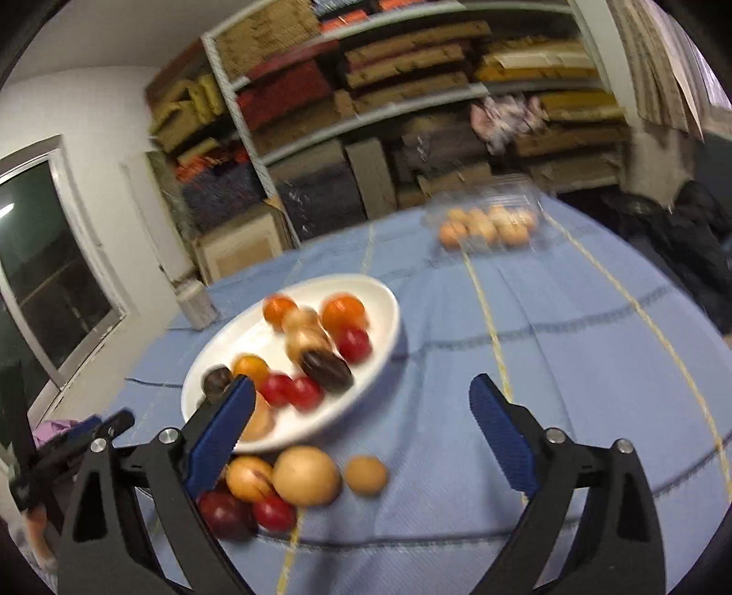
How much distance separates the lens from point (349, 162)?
1237 mm

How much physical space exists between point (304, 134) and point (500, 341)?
4.181 ft

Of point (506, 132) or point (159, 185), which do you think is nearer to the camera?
point (506, 132)

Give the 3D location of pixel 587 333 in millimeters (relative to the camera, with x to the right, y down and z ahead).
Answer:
(194, 28, 183)

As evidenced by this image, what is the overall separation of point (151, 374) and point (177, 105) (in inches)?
61.45

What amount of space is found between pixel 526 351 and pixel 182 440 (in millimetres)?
236

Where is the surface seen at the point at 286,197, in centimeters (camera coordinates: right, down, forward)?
(-38.7, -53.5, 134.0)

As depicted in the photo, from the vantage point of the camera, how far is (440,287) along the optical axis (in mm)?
325

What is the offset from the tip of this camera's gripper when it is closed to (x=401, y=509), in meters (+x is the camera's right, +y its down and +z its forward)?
(0.024, 0.092, 0.008)

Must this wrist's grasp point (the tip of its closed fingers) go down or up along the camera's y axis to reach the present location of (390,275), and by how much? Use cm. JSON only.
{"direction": "up", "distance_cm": 7.3}

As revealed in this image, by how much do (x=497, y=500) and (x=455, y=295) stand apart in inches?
8.72

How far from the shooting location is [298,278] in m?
0.513

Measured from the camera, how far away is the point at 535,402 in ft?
0.536

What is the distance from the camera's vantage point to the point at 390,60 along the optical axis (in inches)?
34.57

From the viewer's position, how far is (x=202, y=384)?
0.273 metres

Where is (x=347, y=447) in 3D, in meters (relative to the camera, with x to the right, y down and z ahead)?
(-0.011, 0.111, 0.192)

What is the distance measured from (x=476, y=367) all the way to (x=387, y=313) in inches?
3.95

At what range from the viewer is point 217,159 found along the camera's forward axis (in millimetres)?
1406

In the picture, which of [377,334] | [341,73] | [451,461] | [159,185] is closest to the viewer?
[451,461]

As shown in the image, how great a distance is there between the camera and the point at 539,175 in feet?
3.240

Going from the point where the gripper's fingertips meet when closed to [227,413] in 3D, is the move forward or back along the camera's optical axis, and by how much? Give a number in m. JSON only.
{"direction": "back", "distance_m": 0.043}

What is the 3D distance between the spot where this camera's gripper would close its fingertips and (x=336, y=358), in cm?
10.3

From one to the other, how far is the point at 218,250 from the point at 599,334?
1.632 metres

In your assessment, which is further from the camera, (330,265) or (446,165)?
(446,165)

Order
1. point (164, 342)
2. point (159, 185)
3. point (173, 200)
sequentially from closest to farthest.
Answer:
point (164, 342), point (159, 185), point (173, 200)

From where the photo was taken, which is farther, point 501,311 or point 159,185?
point 159,185

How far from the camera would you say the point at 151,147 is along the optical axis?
3.901ft
